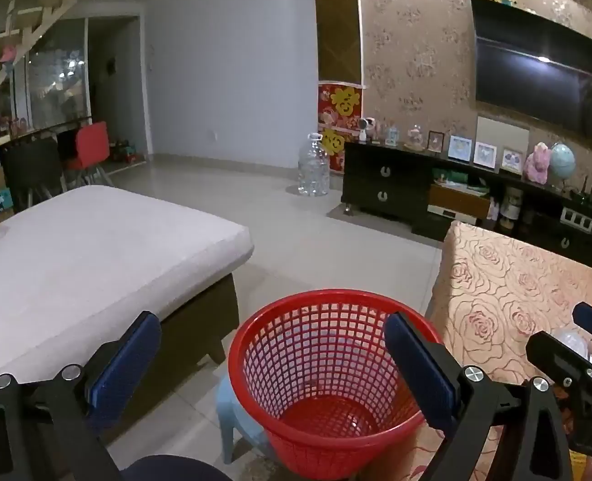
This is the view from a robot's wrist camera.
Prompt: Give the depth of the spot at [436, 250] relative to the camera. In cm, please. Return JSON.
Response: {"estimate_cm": 134.0}

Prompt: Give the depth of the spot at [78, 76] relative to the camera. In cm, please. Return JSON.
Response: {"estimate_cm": 208.1}

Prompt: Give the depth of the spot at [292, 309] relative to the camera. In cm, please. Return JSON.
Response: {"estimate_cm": 33.2}

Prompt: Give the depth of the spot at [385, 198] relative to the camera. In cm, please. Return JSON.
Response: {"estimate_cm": 150.6}

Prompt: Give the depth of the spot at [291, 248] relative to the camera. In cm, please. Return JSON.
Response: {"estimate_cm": 134.9}

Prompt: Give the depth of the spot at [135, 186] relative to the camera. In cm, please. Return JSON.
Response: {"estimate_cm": 231.8}

